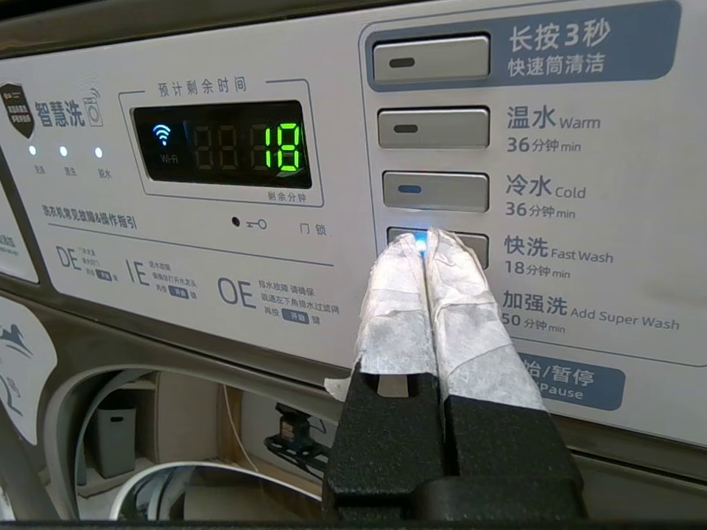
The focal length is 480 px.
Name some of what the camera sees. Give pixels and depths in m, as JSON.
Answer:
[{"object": "control panel", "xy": [205, 258], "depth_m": 0.189}, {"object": "display", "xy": [285, 145], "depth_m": 0.151}, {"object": "lit Fast Wash button", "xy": [476, 246], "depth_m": 0.129}]

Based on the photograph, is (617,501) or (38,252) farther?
(38,252)

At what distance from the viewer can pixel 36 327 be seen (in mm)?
295

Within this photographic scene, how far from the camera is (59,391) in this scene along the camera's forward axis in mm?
329

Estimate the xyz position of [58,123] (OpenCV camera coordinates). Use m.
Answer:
(-0.121, -0.058, 0.202)

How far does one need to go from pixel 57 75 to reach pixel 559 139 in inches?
7.40

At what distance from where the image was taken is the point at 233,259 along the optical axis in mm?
181

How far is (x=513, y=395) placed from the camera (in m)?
0.082

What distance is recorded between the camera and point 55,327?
0.921 ft

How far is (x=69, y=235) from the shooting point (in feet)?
0.755

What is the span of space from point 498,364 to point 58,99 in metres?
0.200

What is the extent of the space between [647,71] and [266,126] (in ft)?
0.345

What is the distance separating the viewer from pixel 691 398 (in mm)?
118

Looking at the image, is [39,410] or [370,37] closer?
[370,37]

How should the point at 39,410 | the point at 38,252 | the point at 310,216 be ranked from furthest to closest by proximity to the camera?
the point at 39,410 > the point at 38,252 > the point at 310,216

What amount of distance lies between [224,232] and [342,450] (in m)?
0.118

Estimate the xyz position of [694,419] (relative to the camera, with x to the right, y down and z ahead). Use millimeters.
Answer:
(91, 41, 119)

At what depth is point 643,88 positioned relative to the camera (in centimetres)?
9.9
